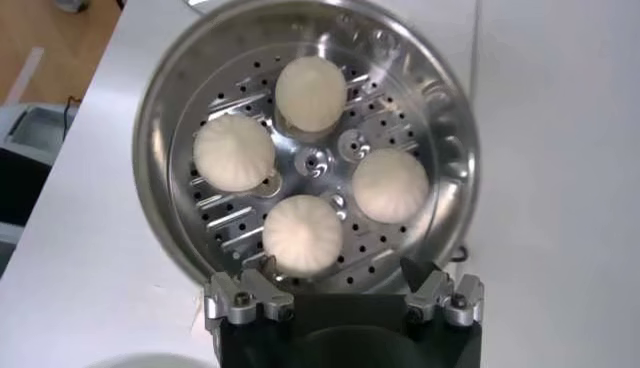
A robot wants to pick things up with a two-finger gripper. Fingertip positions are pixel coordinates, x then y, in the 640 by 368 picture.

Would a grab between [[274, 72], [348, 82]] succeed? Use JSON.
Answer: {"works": true}

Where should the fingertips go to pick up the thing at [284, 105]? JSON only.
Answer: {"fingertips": [[267, 90], [351, 108]]}

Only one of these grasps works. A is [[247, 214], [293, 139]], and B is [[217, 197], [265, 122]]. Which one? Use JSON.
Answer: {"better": "B", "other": "slips"}

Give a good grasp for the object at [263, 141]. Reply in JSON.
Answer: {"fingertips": [[191, 153], [280, 156]]}

